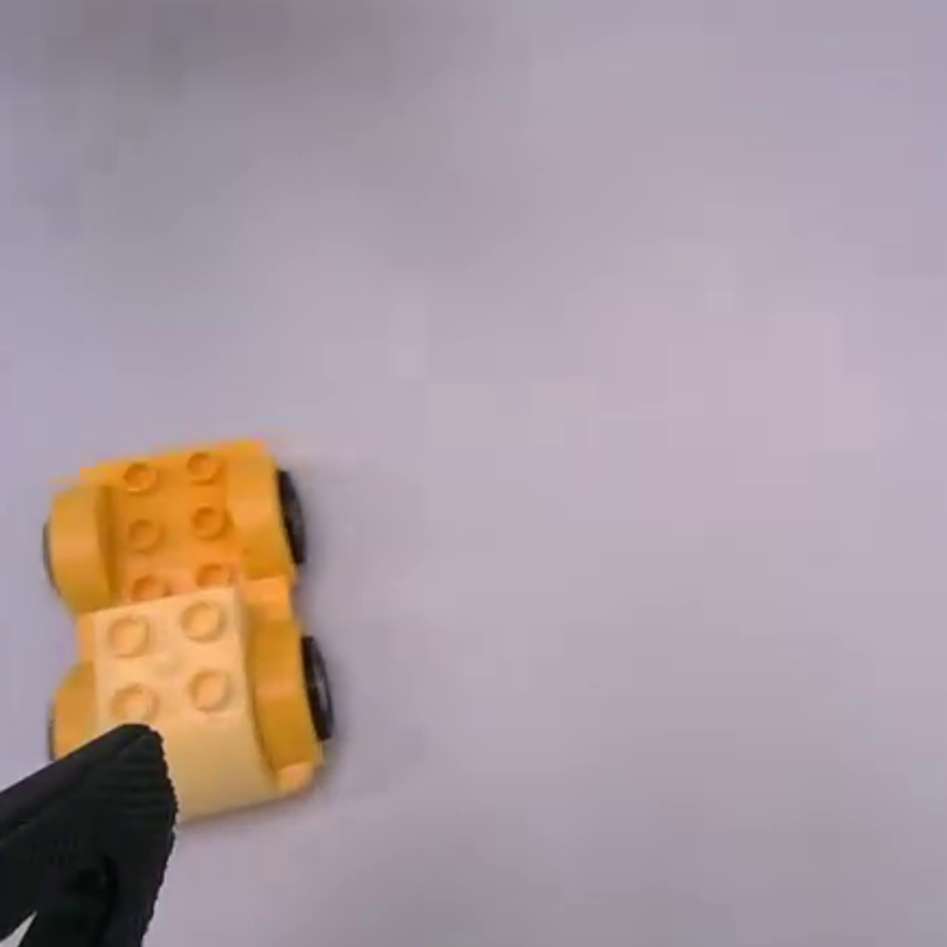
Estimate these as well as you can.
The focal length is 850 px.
- you're the gripper. is the pale block less than 7 centimeters from your fingertips? (yes/no)
= No.
